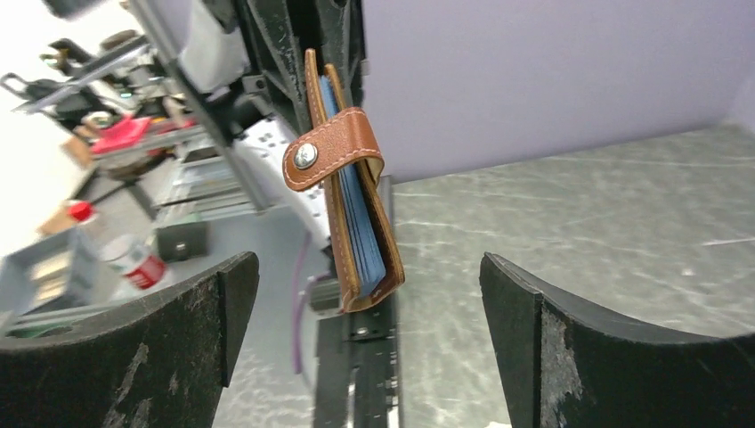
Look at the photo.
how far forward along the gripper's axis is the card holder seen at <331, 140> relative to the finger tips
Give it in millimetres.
24 mm
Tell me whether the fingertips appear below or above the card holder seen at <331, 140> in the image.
below
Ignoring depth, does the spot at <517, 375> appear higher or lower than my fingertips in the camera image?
lower
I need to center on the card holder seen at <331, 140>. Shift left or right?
left
